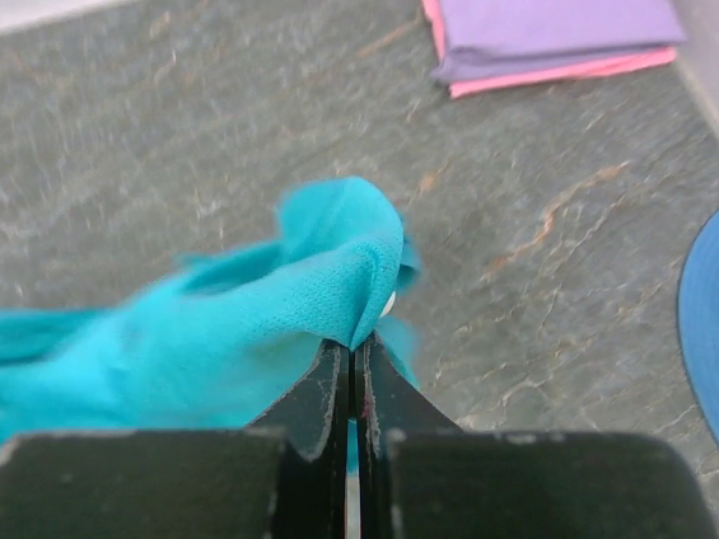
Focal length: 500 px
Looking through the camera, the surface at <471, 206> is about 450 millimeters away.
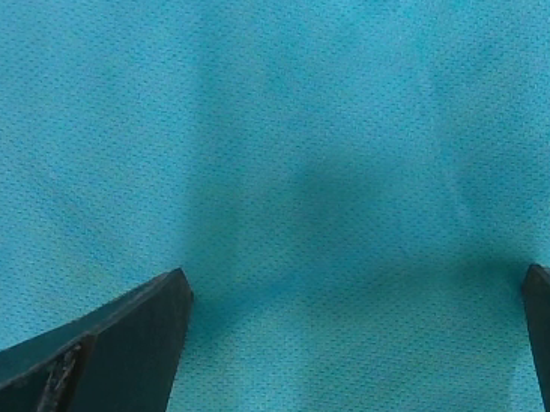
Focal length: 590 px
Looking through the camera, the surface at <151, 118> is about 159 millimeters away.
